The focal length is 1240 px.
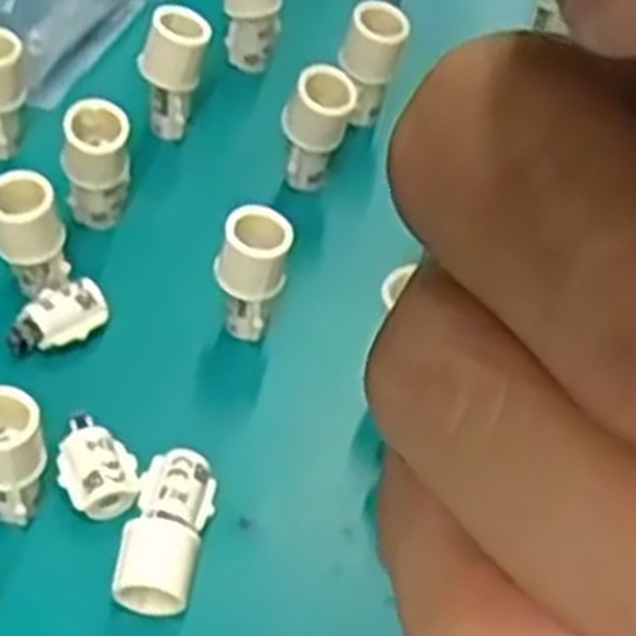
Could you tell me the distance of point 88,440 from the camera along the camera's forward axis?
13.13 inches

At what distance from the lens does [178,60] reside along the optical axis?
0.41 m

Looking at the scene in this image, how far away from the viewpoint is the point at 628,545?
0.10 metres

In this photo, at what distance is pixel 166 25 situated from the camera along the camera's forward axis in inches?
15.91

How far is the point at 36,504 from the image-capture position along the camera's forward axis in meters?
0.33

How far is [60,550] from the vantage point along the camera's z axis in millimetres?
325

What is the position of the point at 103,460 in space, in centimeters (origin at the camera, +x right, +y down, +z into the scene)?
(-5.7, 3.8, 33.0)

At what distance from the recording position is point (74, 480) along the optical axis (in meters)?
0.33

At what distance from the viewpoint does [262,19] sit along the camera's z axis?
0.44 metres

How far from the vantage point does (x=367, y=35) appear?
0.41 metres

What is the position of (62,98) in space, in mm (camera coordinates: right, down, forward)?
(-89, -76, 441)
